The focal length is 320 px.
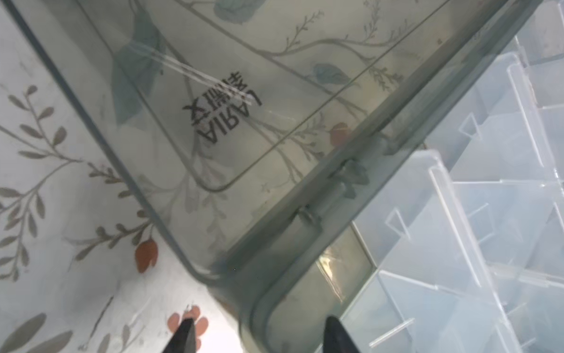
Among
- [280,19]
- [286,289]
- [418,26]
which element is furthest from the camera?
[418,26]

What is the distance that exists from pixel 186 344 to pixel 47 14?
102 mm

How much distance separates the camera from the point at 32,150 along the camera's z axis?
91 mm

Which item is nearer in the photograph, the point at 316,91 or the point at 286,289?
the point at 286,289

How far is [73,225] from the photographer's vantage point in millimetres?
98

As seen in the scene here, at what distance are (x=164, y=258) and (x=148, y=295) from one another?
12 millimetres

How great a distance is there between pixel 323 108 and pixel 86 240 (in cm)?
11.2

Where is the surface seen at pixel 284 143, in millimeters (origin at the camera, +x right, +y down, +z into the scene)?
(0, -14, 143)

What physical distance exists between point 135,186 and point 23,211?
0.106 ft

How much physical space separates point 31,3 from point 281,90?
94mm

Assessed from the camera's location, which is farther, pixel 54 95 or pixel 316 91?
pixel 316 91

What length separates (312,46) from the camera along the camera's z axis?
152 mm

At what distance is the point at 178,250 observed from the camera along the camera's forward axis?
0.12m

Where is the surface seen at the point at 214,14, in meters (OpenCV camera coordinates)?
(-0.028, -0.062, 0.124)

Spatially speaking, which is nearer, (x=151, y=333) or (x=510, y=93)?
(x=151, y=333)

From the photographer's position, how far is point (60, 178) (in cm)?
9.5

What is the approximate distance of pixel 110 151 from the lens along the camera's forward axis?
0.339 feet

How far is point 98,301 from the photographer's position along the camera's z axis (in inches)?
4.02

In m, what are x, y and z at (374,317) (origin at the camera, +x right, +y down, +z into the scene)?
(0.047, 0.067, 0.173)

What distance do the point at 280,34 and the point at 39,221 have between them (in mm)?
114

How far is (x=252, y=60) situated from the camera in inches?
5.25

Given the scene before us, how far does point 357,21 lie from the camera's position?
16.9 cm

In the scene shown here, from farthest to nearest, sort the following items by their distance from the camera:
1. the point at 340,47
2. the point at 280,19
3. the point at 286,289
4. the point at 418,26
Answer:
1. the point at 418,26
2. the point at 340,47
3. the point at 280,19
4. the point at 286,289
